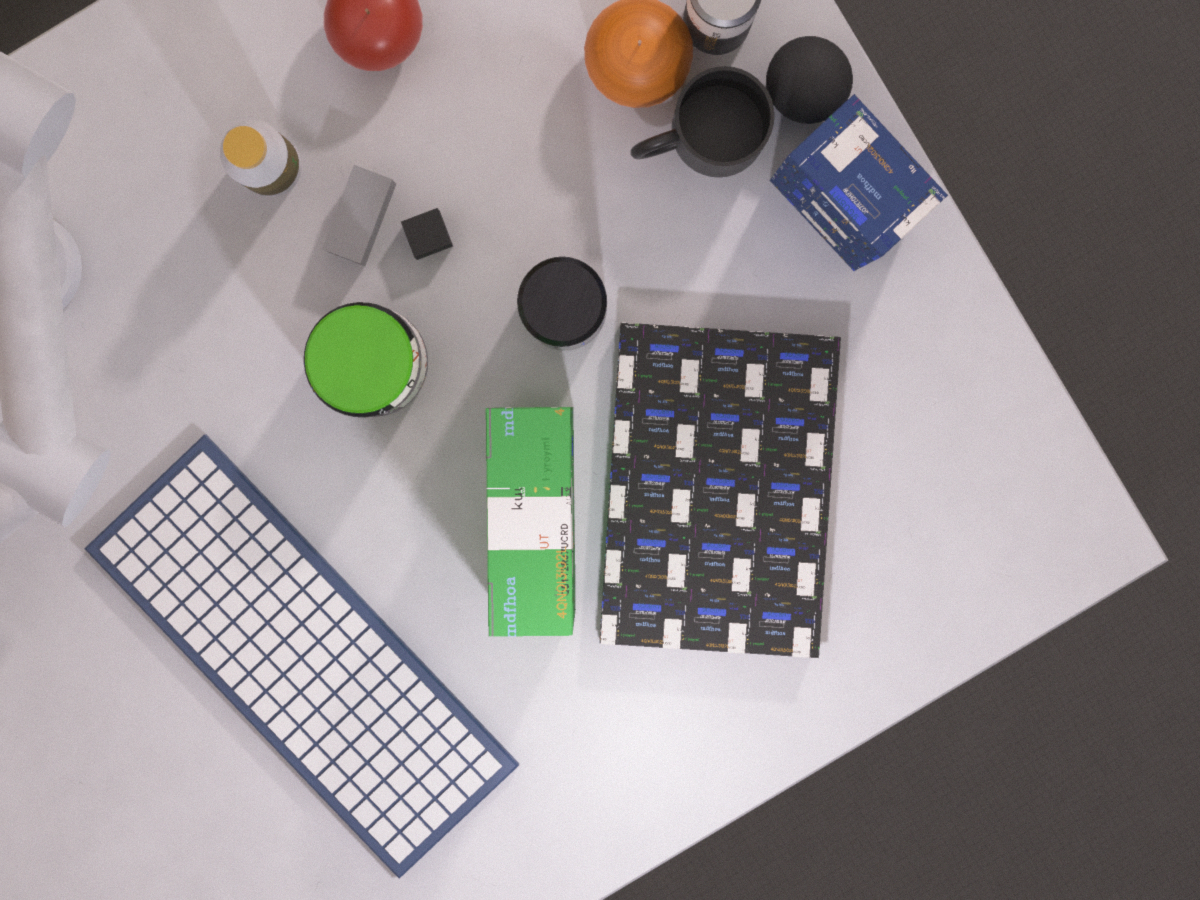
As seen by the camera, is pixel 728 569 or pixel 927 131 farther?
pixel 927 131

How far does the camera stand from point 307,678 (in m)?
1.68

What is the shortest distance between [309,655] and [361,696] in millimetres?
52

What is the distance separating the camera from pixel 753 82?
5.279ft

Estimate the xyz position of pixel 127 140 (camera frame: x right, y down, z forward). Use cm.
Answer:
(-37.1, -24.3, 168.3)

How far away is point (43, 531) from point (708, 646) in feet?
1.74

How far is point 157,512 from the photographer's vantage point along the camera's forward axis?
167.3cm

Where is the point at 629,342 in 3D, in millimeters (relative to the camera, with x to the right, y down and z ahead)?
(23, -83, 1659)

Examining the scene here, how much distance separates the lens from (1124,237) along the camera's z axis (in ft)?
7.67

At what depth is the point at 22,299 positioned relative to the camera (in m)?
1.47

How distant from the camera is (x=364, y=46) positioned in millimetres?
1619

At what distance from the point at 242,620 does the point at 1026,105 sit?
1117 mm

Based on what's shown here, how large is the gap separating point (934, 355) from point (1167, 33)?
82.9 centimetres

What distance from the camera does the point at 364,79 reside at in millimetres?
1682

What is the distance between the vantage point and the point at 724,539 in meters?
1.66

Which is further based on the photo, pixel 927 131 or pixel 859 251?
pixel 927 131

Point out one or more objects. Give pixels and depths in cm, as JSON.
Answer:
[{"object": "block", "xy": [359, 215], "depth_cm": 165.0}, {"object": "jar", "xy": [365, 360], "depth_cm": 157.4}]

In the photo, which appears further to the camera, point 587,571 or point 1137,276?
point 1137,276
